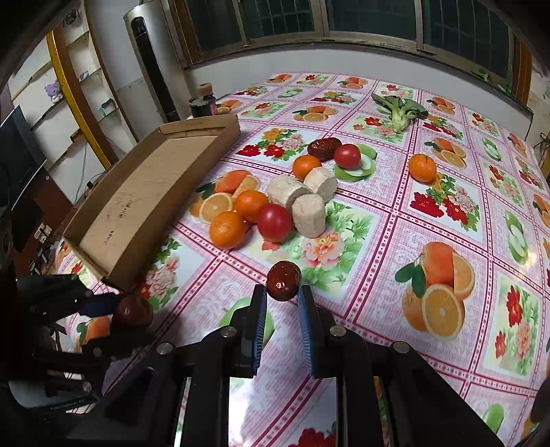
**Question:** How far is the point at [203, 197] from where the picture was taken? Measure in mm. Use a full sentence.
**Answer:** The point at [203, 197] sits 246 millimeters from the camera.

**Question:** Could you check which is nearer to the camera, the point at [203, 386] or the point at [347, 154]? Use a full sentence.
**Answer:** Of the point at [203, 386] and the point at [347, 154], the lower depth value goes to the point at [203, 386].

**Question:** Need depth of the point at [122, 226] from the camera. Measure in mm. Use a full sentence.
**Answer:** In camera coordinates, the point at [122, 226] has a depth of 234 millimeters.

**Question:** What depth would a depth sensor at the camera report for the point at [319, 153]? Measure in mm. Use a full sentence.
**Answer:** Looking through the camera, the point at [319, 153] is about 240 millimeters away.

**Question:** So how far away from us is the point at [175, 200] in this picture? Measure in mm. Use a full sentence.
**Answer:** The estimated depth of the point at [175, 200] from the camera is 224 millimeters.

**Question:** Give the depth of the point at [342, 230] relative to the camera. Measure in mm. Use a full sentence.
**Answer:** As far as I can tell, the point at [342, 230] is 187 millimeters from the camera.

